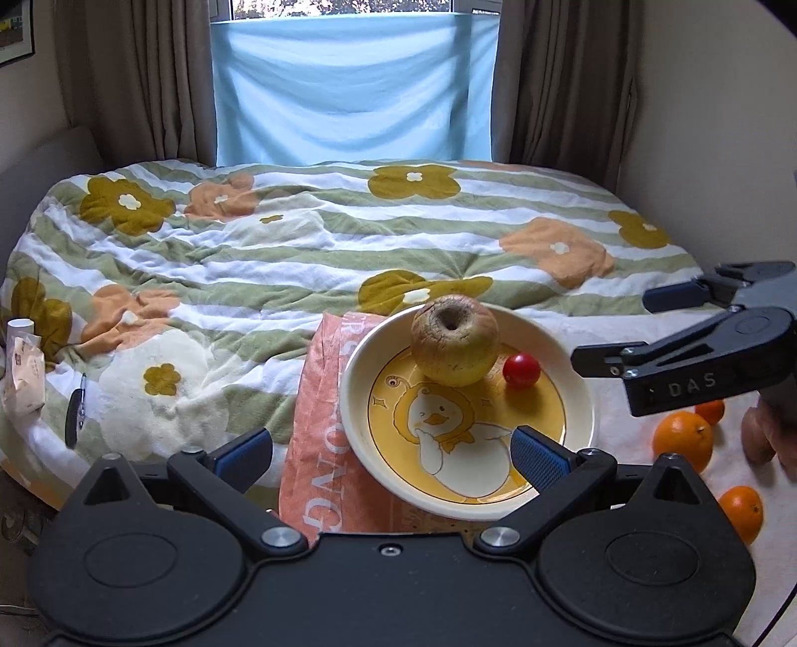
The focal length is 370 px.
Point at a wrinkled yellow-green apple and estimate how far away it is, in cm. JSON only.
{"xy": [455, 341], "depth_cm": 26.6}
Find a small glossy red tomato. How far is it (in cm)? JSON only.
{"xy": [521, 370], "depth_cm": 29.1}
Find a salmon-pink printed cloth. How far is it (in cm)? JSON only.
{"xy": [314, 413], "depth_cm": 28.2}
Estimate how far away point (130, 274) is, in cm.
73.0
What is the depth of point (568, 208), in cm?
96.2
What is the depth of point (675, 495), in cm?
7.2
